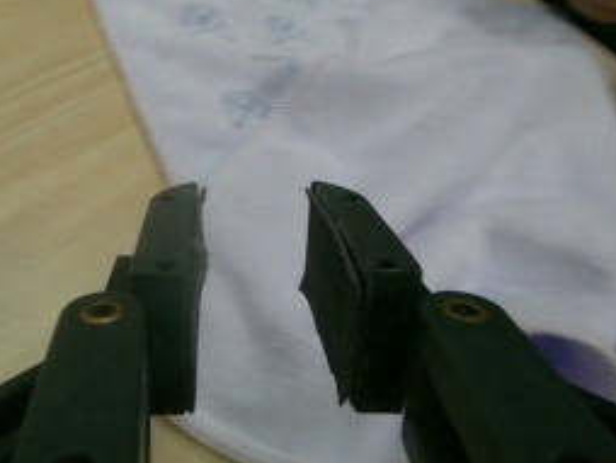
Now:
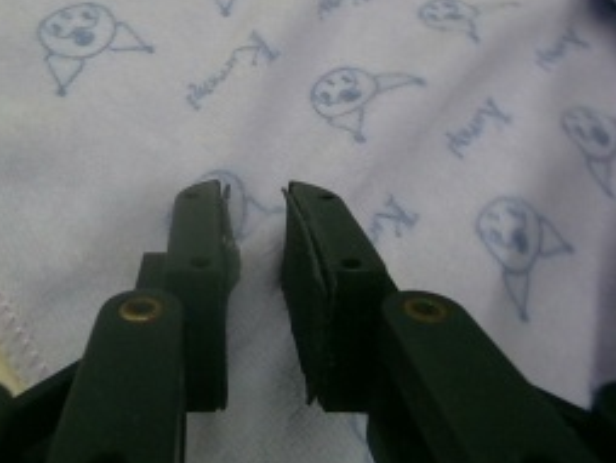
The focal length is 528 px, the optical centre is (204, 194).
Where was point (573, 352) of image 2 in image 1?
hidden
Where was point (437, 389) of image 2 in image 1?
on the gripper
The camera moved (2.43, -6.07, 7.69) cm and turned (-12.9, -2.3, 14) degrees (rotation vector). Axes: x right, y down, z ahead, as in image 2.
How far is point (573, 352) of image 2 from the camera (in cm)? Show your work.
Same point in image 1: hidden, so can't triangulate
Estimated depth: about 12.6 cm
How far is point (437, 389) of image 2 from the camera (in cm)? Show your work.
Same point in image 1: it moves with the camera, so can't triangulate
Estimated depth: about 5.8 cm
